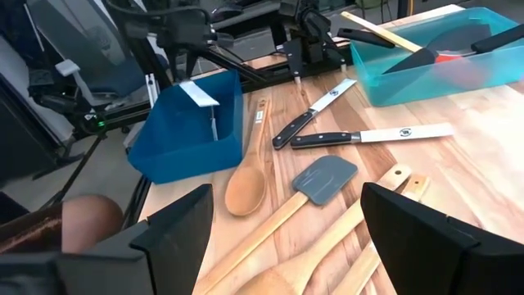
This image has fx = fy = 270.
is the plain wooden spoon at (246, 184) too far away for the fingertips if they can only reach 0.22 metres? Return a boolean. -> True
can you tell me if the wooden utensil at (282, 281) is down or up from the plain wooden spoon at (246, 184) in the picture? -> down
